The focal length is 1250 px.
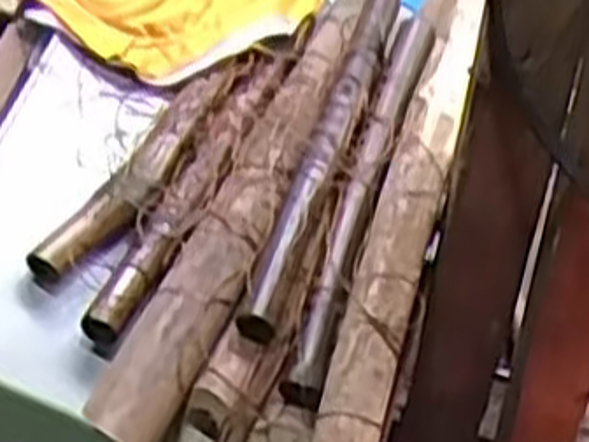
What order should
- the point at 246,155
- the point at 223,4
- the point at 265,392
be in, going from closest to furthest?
1. the point at 265,392
2. the point at 246,155
3. the point at 223,4

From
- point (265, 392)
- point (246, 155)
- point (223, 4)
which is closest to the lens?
point (265, 392)

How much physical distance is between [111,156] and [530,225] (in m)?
0.20

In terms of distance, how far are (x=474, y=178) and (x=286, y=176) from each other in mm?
89

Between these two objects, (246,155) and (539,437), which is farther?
(539,437)

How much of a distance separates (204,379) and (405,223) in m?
0.12

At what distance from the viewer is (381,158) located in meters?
0.62

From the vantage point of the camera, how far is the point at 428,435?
73.9 centimetres

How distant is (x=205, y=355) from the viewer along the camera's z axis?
20.87 inches

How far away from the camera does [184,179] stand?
60.3 centimetres

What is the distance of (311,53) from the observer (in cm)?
68.2

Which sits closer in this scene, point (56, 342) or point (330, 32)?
point (56, 342)

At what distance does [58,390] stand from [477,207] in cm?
21.5

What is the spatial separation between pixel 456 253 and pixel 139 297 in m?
0.17

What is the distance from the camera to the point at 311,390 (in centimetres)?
53.5

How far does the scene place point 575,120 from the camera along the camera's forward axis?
541 millimetres

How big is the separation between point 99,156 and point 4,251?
0.06 metres

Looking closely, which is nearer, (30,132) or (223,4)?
(30,132)

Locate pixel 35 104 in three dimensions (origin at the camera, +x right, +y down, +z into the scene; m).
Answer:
(-0.122, -0.055, 0.621)

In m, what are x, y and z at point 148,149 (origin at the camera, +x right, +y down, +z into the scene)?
(-0.068, -0.033, 0.603)

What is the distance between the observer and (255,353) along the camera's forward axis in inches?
21.40

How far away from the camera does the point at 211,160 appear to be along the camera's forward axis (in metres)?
0.61

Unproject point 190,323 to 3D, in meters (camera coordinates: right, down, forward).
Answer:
(-0.044, 0.043, 0.534)
